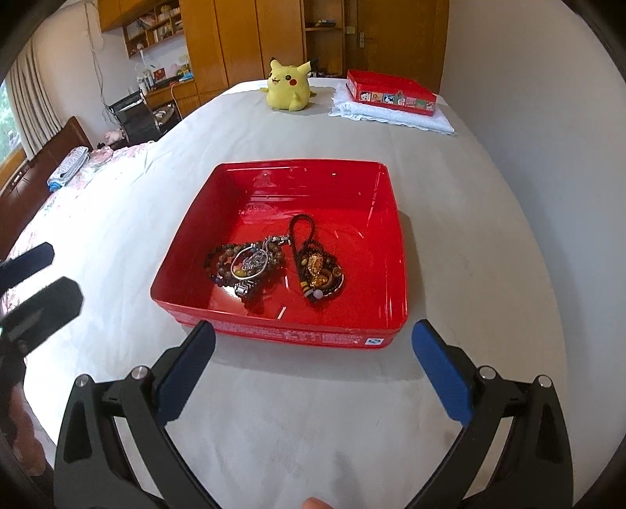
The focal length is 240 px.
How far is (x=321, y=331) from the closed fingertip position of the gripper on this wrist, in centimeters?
6.8

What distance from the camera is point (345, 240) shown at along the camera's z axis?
313 mm

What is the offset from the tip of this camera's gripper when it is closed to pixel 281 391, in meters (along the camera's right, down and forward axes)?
(-0.033, 0.095, 0.077)

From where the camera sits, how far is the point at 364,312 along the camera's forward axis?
0.254 m

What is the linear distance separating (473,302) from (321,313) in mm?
192

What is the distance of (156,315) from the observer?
0.832 feet

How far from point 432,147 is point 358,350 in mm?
481

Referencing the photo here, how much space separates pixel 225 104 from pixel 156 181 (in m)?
0.469

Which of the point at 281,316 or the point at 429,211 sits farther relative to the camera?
the point at 429,211

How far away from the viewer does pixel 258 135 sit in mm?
506

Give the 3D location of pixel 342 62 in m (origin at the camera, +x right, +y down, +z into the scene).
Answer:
(0.254, -1.775, 1.660)

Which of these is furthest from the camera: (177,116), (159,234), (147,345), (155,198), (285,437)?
(177,116)

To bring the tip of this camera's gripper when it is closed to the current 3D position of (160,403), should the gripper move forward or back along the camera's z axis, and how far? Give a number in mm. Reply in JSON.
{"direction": "back", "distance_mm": 74}

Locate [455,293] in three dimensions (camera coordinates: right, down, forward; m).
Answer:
(0.174, 0.046, 0.258)

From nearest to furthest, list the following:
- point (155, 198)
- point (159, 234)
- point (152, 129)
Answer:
1. point (159, 234)
2. point (155, 198)
3. point (152, 129)

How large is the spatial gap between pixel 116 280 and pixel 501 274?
0.584m

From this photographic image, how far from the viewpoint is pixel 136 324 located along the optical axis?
0.803 ft

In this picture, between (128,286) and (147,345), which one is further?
(128,286)

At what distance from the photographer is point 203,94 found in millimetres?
1768

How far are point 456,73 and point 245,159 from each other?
2234 mm

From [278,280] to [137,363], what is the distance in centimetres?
21.4

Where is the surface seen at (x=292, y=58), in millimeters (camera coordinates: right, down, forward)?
(-177, -1629, 1472)

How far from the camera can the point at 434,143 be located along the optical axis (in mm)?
485

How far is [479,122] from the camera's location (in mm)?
1203

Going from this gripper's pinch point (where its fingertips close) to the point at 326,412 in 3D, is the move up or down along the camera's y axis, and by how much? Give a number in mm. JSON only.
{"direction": "down", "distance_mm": 111}

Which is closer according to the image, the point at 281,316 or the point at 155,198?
the point at 281,316

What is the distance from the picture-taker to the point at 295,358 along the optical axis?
22.7 centimetres
